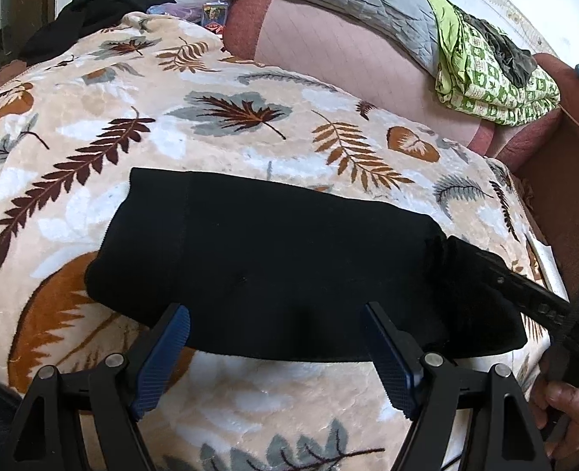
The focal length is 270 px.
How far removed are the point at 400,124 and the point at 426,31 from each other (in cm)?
26.0

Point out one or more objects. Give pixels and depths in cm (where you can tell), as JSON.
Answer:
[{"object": "pink bolster", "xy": [352, 65], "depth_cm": 51.0}, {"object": "folded green patterned cloth", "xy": [490, 81]}, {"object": "leaf-print blanket", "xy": [244, 124], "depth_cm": 30.5}, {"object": "black pants", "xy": [287, 263], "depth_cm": 17.6}]

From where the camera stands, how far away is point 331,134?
0.359 metres

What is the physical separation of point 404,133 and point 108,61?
0.588 m

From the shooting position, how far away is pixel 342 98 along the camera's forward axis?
0.473m

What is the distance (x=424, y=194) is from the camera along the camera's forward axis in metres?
0.346

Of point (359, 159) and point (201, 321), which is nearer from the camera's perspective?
point (201, 321)

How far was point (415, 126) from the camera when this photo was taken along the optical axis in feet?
1.767

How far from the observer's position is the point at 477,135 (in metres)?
0.578

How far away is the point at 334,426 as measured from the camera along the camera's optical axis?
0.466 feet

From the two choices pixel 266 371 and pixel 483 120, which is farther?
pixel 483 120

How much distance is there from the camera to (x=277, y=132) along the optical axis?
320 millimetres

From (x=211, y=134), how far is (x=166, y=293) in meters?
0.199

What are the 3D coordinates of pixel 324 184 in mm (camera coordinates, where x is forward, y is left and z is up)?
(283, -38, 55)

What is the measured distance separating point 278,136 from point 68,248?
0.850 ft

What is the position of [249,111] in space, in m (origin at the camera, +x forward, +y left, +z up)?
(0.329, 0.053, 0.168)

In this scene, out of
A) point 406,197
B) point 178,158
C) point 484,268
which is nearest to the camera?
point 484,268

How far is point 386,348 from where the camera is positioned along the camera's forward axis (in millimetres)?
87
